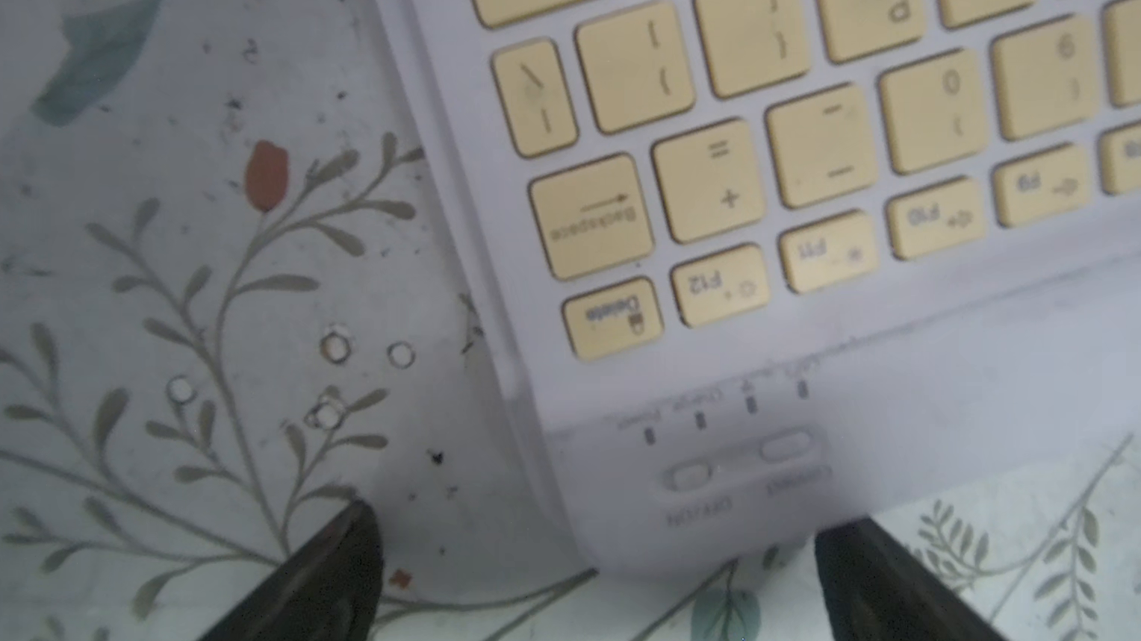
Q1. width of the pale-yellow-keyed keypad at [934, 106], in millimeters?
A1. about 16 millimeters

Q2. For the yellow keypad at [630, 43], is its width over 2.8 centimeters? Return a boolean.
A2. false

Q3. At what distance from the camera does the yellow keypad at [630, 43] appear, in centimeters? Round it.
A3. about 7 centimeters

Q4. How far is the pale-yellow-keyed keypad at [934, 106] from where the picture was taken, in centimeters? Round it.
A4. about 8 centimeters

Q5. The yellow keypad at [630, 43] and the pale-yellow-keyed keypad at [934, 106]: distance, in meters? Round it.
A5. about 0.05 meters

